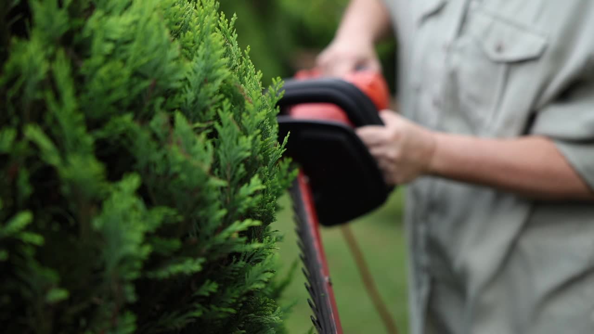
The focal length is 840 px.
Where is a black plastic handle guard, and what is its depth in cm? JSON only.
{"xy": [334, 97], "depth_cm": 129.7}
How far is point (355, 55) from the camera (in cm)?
163.2
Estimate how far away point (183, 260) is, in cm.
85.1
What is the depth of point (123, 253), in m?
0.802
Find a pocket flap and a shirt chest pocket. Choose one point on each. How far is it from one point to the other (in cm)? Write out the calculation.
Pocket flap: pixel (507, 40), depth ≈ 140.6 cm
Shirt chest pocket: pixel (487, 65), depth ≈ 143.1 cm
Offset across the image ≈ 4.8 cm
Depth offset = 143.1 − 140.6 = 2.5 cm
Total distance = √(offset across the image² + depth offset²) = √(4.8² + 2.5²) = 5.4 cm
